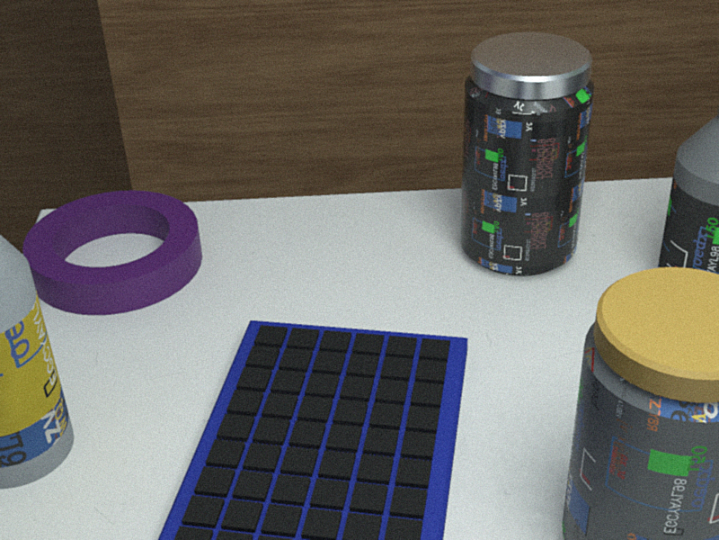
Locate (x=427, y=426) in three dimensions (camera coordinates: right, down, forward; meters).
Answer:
(0.035, 0.080, 0.513)

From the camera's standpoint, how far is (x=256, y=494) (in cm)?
47.9

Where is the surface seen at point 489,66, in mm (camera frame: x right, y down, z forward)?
(75, -118, 583)

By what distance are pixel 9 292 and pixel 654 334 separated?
284 millimetres

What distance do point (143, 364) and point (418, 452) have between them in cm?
18.3

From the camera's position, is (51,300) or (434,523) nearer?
(434,523)

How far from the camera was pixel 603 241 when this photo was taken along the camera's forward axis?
67.8cm

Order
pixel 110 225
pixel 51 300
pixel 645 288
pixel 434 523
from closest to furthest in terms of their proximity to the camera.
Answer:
pixel 645 288
pixel 434 523
pixel 51 300
pixel 110 225

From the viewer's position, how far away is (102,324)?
62.0 cm

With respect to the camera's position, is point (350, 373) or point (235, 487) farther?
point (350, 373)

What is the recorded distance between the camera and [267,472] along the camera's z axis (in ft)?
1.61

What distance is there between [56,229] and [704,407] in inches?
17.66

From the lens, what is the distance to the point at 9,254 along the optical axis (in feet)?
1.53

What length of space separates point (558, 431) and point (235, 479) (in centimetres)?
17.1

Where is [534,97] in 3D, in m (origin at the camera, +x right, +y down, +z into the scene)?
(0.100, -0.098, 0.574)

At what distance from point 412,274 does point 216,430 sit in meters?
0.19

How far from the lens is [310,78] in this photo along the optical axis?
1.06 m

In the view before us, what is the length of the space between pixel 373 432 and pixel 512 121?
200mm

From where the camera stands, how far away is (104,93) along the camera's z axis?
1758mm

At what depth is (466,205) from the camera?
64.1 cm

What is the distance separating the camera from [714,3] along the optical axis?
103.3 centimetres

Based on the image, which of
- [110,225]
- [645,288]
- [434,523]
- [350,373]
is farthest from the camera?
[110,225]
